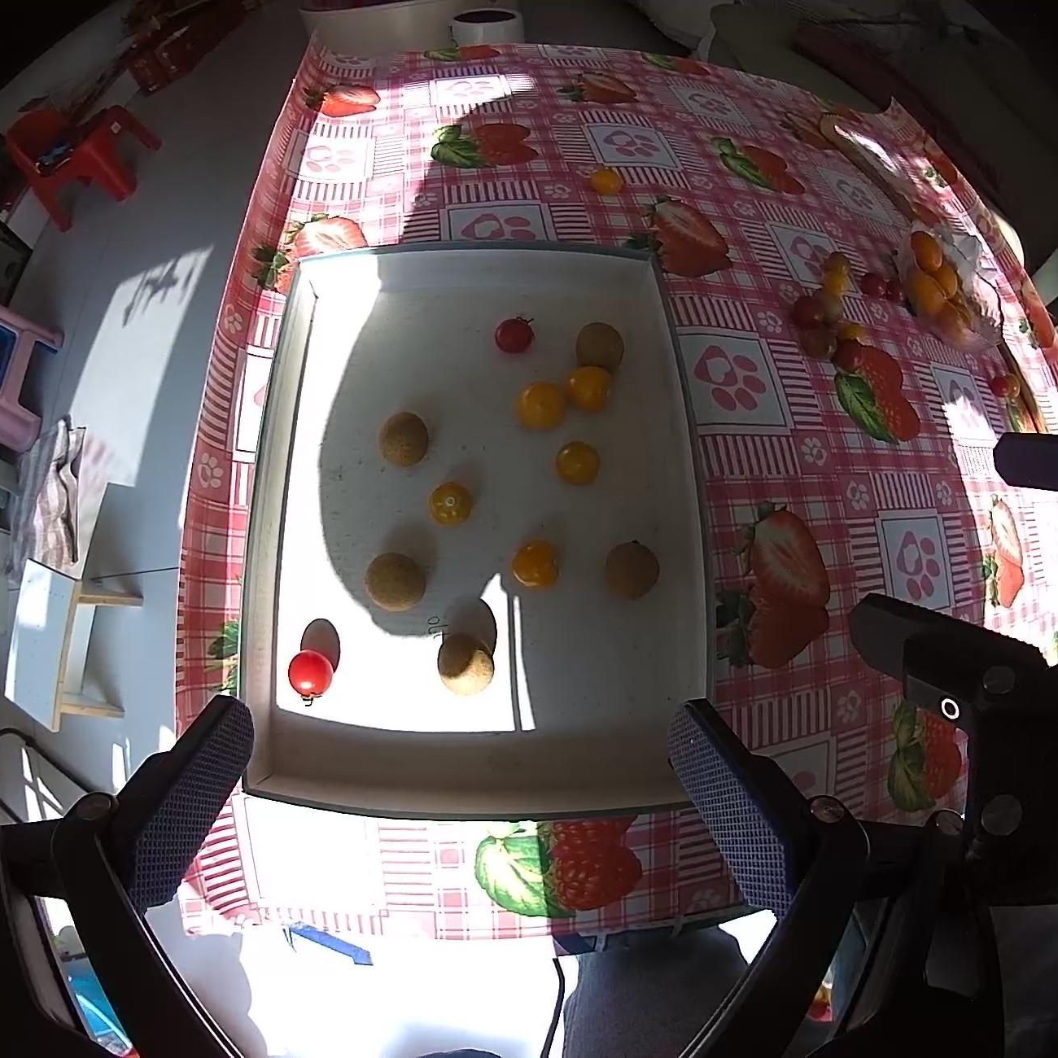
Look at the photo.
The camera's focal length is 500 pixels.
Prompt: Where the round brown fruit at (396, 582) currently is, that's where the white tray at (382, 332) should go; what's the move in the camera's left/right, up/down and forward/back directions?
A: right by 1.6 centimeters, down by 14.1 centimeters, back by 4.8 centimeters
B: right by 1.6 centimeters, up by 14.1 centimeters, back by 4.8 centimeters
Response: A

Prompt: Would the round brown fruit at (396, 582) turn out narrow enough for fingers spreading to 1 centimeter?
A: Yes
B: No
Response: B

